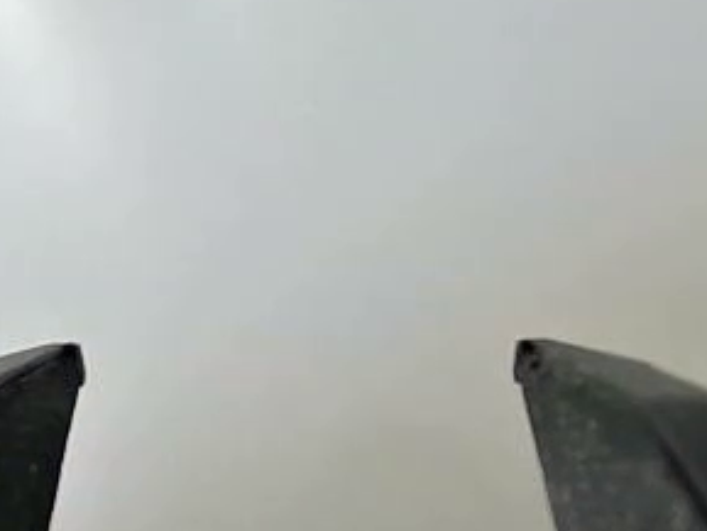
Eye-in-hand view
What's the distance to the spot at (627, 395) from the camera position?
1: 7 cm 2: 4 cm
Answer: 1
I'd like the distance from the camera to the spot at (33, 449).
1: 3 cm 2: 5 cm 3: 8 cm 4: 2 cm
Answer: 3
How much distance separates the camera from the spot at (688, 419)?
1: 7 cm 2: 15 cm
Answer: 1
